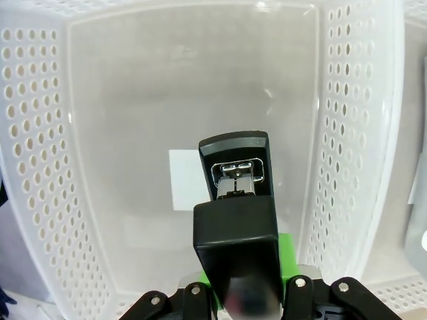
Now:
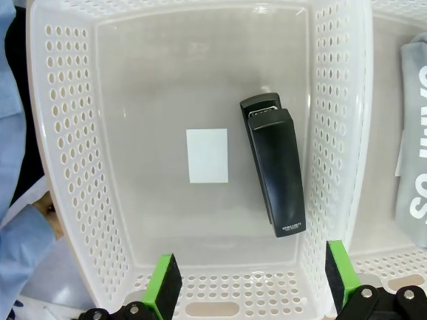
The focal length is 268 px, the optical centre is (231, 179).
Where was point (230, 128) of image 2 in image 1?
hidden
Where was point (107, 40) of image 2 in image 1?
[80, 42]
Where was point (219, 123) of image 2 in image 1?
hidden
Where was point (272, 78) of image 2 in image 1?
[273, 90]
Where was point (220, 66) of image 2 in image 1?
[211, 74]
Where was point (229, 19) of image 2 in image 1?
[223, 17]
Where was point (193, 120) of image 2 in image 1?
[178, 138]
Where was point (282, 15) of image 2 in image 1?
[288, 13]
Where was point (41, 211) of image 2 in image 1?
hidden
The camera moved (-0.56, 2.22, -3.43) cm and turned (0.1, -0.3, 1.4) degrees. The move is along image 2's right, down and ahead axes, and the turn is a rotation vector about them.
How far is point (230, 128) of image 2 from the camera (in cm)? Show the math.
In image 1: hidden, so can't triangulate
Depth by eye ≈ 22.6 cm
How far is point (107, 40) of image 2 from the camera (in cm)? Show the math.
In image 1: (80, 42)
Lens distortion: too large to triangulate
Depth by eye ≈ 19.0 cm
